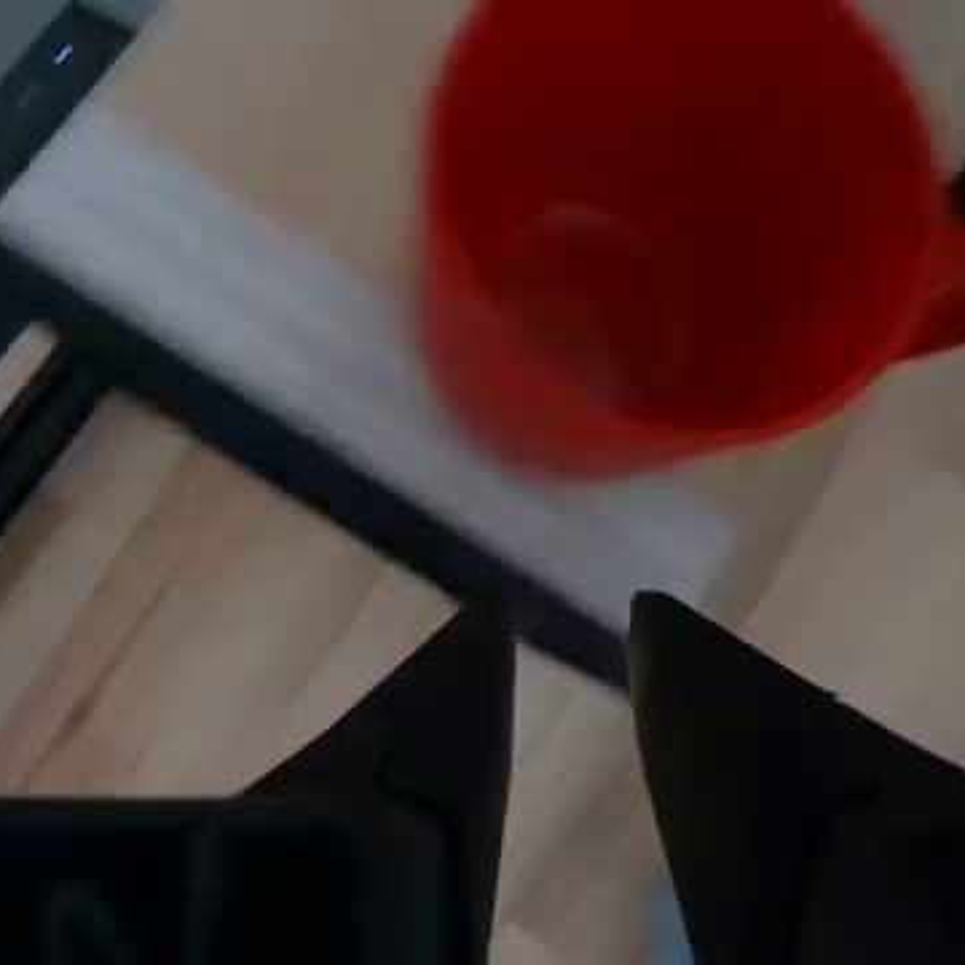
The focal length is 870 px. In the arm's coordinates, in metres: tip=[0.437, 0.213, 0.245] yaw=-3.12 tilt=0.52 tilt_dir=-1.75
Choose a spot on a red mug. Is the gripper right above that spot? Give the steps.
Red mug: pixel (700, 250)
Spot straight below the gripper: (465, 639)
Offset right in the picture: about 0.045 m
Offset up in the picture: about 0.091 m
Picture right, in the arm's axes = (cos(yaw), sin(yaw)) = (cos(-3.12), sin(-3.12)) = (-1.000, -0.022)
Picture up, in the arm's axes = (-sin(yaw), cos(yaw)) = (0.022, -1.000)
Move = offset right * picture right + offset up * picture up = 0.045 * (-1.000, -0.022) + 0.091 * (0.022, -1.000) = (-0.043, -0.092) m
Target = tip + move = (0.437, 0.213) + (-0.043, -0.092) = (0.394, 0.121) m
Length of the move = sqrt((-0.043)^2 + (-0.092)^2) = 0.102 m
Lined up (within 0.02 m)? 0.102 >= 0.02, so no
